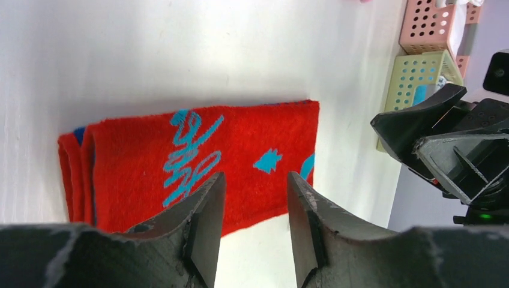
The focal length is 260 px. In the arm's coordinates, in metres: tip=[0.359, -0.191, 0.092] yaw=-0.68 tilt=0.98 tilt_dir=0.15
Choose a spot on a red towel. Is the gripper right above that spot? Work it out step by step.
Red towel: at (145, 158)
Where the gripper would land: (187, 154)
Error right in the image ~ -0.032 m
Error up in the image ~ 0.003 m
Image right, in the arm's axes = (cos(yaw), sin(yaw)) = (cos(-0.68), sin(-0.68)) = (0.778, -0.629)
Image up, in the arm's axes = (-sin(yaw), cos(yaw)) = (0.629, 0.778)
Move = error right * image right + error up * image up = -0.032 * (0.778, -0.629) + 0.003 * (0.629, 0.778) = (-0.023, 0.022) m
New position = tip + move = (0.359, -0.191) + (-0.023, 0.022) = (0.336, -0.169) m
Length of the move = sqrt((-0.023)**2 + 0.022**2) = 0.032 m
Lined up (within 0.02 m)? 0.032 >= 0.02, so no
